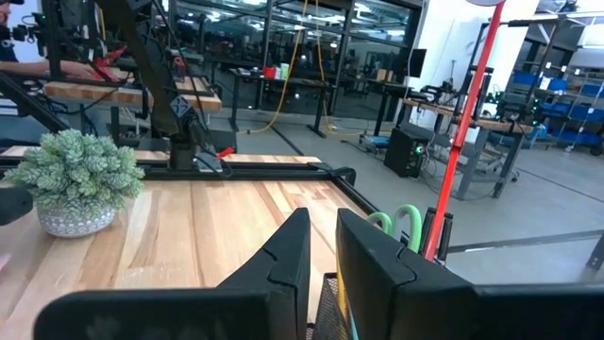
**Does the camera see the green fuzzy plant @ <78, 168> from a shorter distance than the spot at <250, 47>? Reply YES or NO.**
YES.

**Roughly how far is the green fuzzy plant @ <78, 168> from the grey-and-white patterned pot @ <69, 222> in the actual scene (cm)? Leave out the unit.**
7.7

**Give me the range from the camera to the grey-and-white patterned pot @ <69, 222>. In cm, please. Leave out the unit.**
40.5

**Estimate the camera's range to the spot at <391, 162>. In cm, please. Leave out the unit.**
365.8

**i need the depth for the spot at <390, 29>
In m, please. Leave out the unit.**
4.873

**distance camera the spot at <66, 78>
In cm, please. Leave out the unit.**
150.6

